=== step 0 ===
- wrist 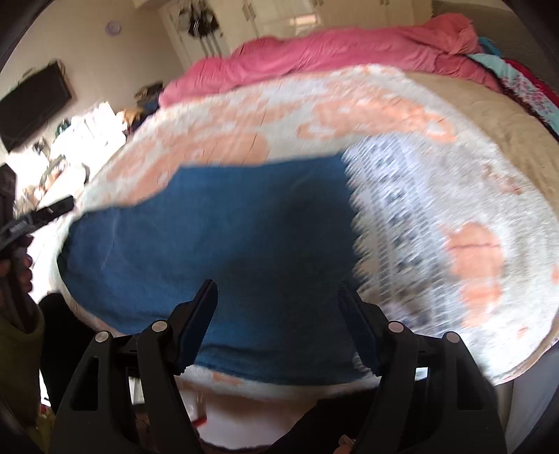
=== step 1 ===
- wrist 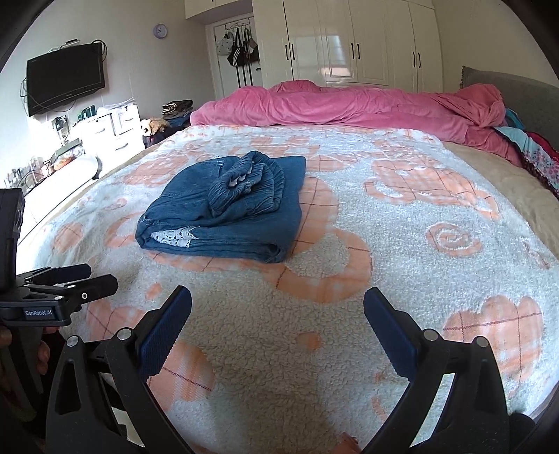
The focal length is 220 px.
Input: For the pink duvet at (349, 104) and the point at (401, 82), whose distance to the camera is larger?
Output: The point at (401, 82).
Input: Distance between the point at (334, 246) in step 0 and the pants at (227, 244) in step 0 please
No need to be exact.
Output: Approximately 9 centimeters.
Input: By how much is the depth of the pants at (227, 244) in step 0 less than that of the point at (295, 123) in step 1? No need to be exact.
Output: 58 centimeters.
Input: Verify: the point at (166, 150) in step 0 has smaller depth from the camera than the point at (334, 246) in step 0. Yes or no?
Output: No.
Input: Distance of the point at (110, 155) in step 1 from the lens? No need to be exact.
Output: Approximately 114 centimeters.
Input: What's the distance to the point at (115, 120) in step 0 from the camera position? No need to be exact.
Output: Approximately 122 centimeters.
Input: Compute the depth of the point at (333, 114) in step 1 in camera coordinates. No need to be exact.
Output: Approximately 72 centimeters.
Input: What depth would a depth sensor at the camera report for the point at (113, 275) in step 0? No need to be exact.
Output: Approximately 21 centimeters.
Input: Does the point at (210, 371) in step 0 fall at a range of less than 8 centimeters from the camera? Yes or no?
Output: No.
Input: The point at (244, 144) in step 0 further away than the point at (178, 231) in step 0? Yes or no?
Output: Yes.
